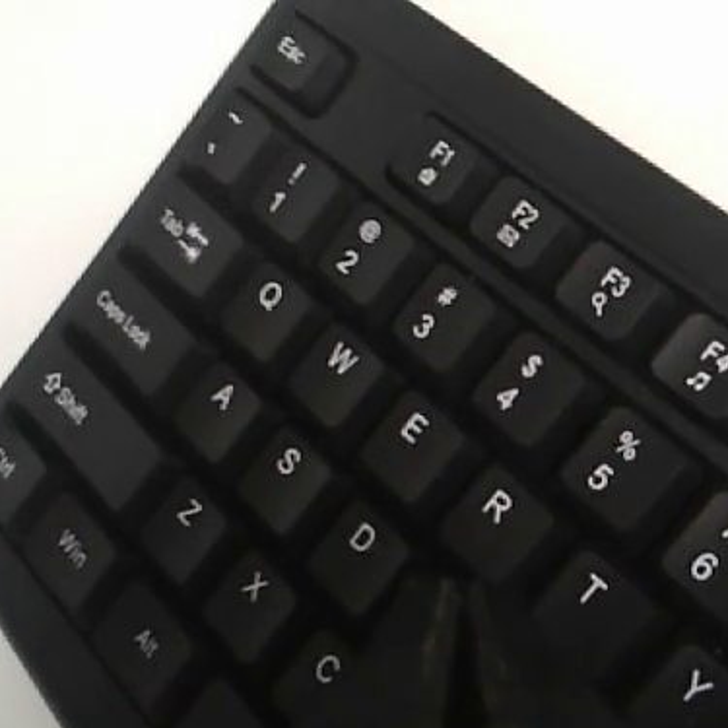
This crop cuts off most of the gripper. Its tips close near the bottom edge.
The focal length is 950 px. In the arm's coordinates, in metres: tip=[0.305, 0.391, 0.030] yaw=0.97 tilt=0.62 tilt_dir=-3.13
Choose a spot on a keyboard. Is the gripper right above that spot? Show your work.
Keyboard: at (400, 325)
Going straight down, the gripper lands at: (516, 676)
Gap right in the image ~ -0.021 m
Gap up in the image ~ 0.055 m
Image right, in the arm's axes = (cos(yaw), sin(yaw)) = (cos(0.97), sin(0.97)) = (0.565, 0.825)
Image up, in the arm's axes = (-sin(yaw), cos(yaw)) = (-0.825, 0.565)
Move = gap right * image right + gap up * image up = -0.021 * (0.565, 0.825) + 0.055 * (-0.825, 0.565) = (-0.057, 0.014) m
Target = tip + move = (0.305, 0.391) + (-0.057, 0.014) = (0.248, 0.405) m
Distance to move = sqrt((-0.057)**2 + 0.014**2) = 0.059 m
Lined up (within 0.02 m)? 0.059 >= 0.02, so no
